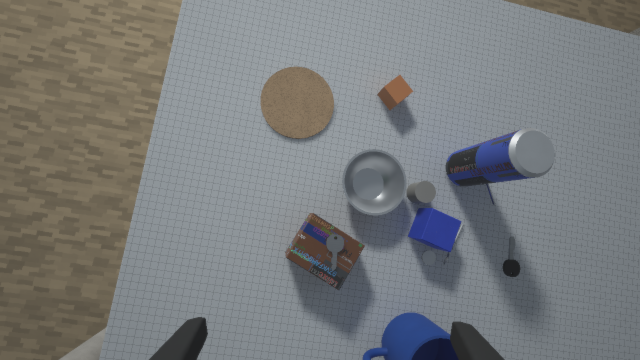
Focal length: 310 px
**Taking 80 cm as the threshold, is the key at (334, 247) beyond it from the camera? Write 1 for yes and 0 for no.**
0

**depth from camera for pixel (69, 14)**
About 109.8 cm

**At what distance from the camera does the bowl at (374, 182) appear?**
About 43.4 cm

